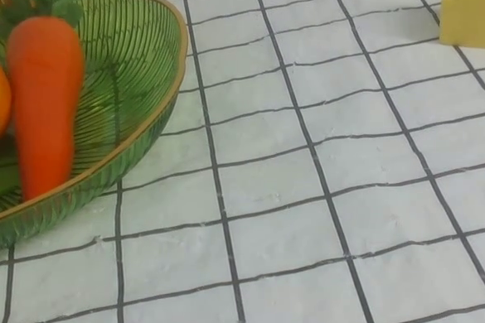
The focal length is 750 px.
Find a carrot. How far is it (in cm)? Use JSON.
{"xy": [41, 142], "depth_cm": 35.5}
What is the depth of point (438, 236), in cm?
30.8
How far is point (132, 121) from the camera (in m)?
0.398
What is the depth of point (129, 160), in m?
0.339
